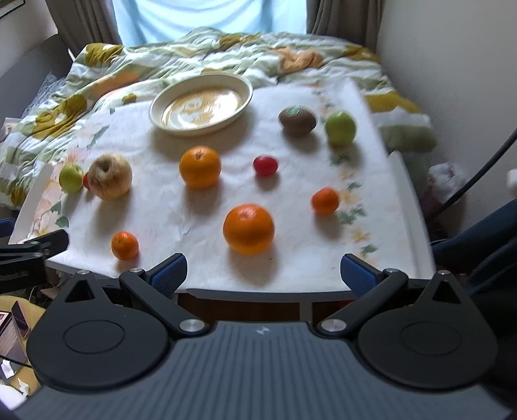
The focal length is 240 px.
(1) Give the depth of the large orange at 248,228 relative to the camera. (in centimetres)
Solution: Measured from the camera, the large orange at 248,228 is 24.4 centimetres away.
(2) camera to the flowered quilt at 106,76 distance pls
(in centimetres)
Solution: The distance from the camera to the flowered quilt is 81.4 centimetres.
(3) Hey, how wide's the large orange at 248,228? (in centimetres)
Solution: The width of the large orange at 248,228 is 5.4 centimetres.
(4) How far is the large orange at 248,228 located from the white bowl at 187,118? (in centimetres)
Solution: Straight-line distance, the large orange at 248,228 to the white bowl at 187,118: 26.9 centimetres.
